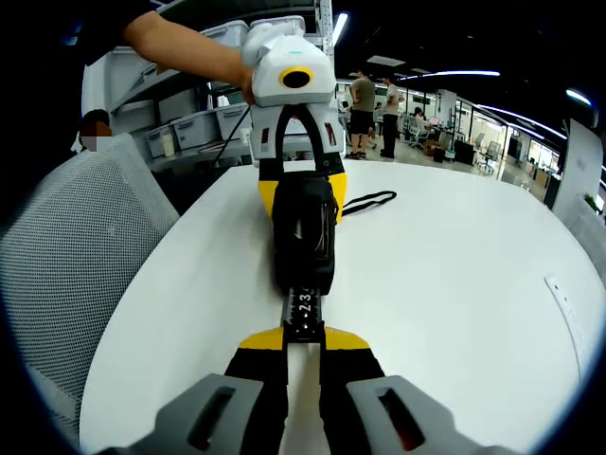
Measured from the camera, the closer of the case at column 303, row 228 and the spot at pixel column 151, row 226 is the case at column 303, row 228.
Straight-line distance, the spot at pixel column 151, row 226 to the case at column 303, row 228: 26.4 centimeters.
In this image, the depth of the spot at pixel column 367, row 299 is roughly 15.7 centimeters.
